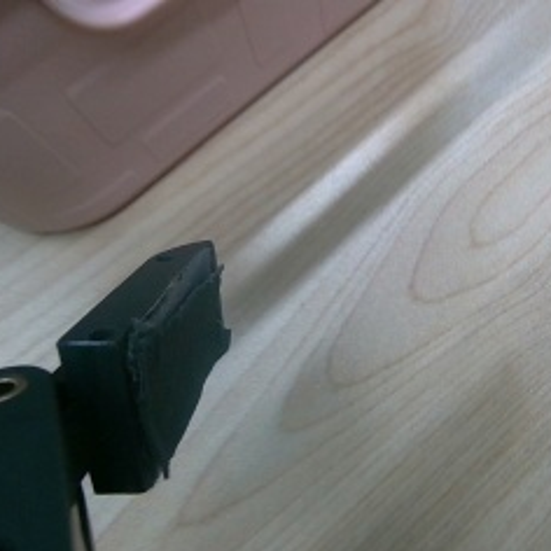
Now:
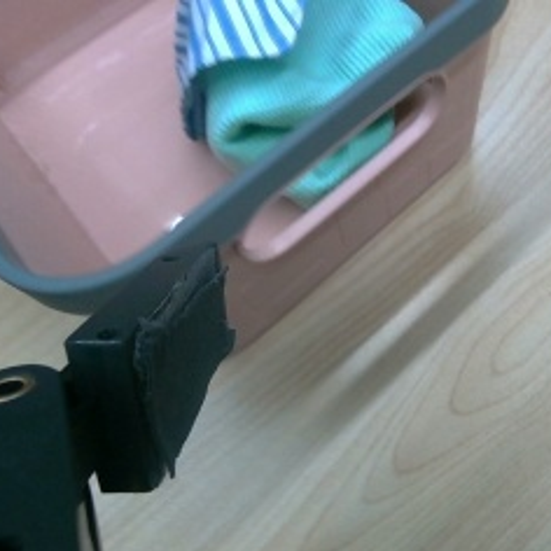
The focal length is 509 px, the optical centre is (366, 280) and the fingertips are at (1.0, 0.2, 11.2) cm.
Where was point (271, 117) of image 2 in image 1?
out of view
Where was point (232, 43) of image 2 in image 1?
out of view
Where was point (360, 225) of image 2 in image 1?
[280, 32]
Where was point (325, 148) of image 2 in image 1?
out of view
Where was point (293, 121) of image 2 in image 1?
out of view
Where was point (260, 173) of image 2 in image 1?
out of view
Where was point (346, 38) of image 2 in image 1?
out of view
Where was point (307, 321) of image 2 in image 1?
[205, 177]
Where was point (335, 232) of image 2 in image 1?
[236, 24]
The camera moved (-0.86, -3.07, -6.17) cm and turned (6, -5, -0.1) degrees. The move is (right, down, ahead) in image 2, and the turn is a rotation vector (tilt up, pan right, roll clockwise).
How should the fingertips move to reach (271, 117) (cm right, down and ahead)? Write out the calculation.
In image 1: out of view, so can't triangulate
Depth by eye: about 18.8 cm
Right of the camera = (x - centre x) * depth / focal length = (271 - 366) * 18.8 / 509 = -3.5 cm
Down from the camera = (y - centre y) * depth / focal length = (117 - 280) * 18.8 / 509 = -6.0 cm
Offset = (right, down, depth) - fingertips = (-3.5, -6.0, 18.8) - (1.0, 0.2, 11.2) = (-4.5, -6.2, 7.6) cm
Would the fingertips close on that exact spot? no
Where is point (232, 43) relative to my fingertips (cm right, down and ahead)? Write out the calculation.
In image 1: out of view, so can't triangulate
Depth by eye: about 18.1 cm
Right of the camera = (x - centre x) * depth / focal length = (232 - 366) * 18.1 / 509 = -4.8 cm
Down from the camera = (y - centre y) * depth / focal length = (43 - 280) * 18.1 / 509 = -8.4 cm
Offset = (right, down, depth) - fingertips = (-4.8, -8.4, 18.1) - (1.0, 0.2, 11.2) = (-5.8, -8.6, 6.9) cm
Would the fingertips close on that exact spot? no
